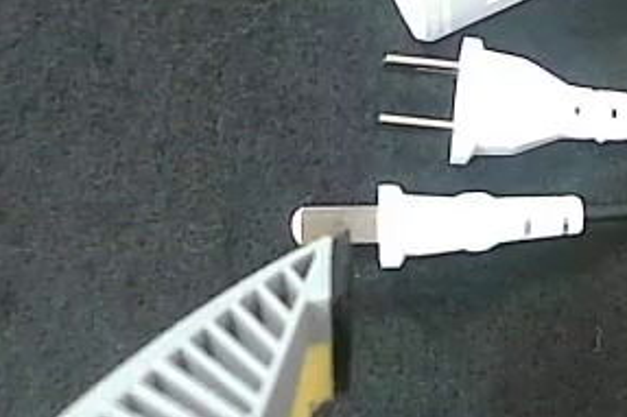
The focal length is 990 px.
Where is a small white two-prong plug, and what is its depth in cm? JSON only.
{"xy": [512, 108], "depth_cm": 19.1}
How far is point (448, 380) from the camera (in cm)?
18.3
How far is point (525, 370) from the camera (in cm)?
18.2
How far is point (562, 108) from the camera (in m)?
0.191
